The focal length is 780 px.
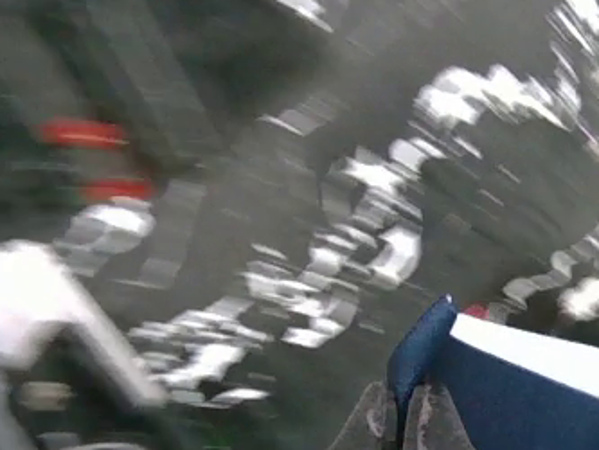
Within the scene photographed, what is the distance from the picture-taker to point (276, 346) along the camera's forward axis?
1.284 feet

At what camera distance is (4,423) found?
46.5 centimetres

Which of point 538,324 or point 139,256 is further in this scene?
point 139,256

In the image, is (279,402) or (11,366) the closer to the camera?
(279,402)

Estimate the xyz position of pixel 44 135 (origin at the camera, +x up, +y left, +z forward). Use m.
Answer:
(0.020, 0.057, 0.196)

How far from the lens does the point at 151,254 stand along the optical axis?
0.428 meters

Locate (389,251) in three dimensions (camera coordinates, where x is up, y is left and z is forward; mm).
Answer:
(-12, -43, 367)

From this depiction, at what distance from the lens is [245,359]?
39.9cm

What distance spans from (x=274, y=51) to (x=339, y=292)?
0.169 m

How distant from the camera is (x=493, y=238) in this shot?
0.344 meters

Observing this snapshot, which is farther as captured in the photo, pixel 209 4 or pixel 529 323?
pixel 529 323

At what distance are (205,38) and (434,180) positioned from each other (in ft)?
0.579

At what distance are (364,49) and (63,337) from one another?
22.6 cm

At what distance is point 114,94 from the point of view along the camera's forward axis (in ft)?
0.639

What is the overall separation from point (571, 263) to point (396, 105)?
0.361 feet

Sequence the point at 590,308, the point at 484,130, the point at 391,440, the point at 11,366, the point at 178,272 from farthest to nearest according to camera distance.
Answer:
the point at 11,366 → the point at 178,272 → the point at 484,130 → the point at 590,308 → the point at 391,440

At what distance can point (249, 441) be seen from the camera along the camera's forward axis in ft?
1.299

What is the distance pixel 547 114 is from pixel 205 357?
0.208 metres

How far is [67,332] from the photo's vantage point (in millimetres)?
450

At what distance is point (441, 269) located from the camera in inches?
13.95

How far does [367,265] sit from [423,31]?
111 mm

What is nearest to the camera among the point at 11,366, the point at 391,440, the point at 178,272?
the point at 391,440

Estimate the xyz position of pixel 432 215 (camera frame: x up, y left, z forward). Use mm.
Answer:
(5, -62, 358)
